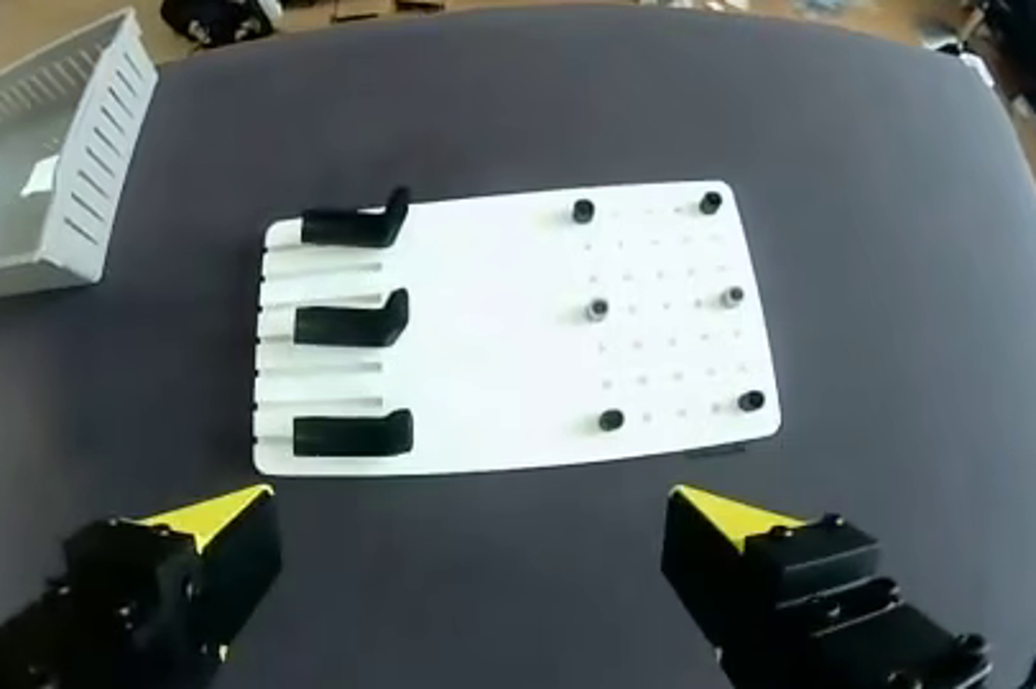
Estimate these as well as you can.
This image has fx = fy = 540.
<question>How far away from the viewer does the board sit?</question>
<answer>about 30.0 cm</answer>
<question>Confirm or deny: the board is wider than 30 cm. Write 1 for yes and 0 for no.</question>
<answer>0</answer>
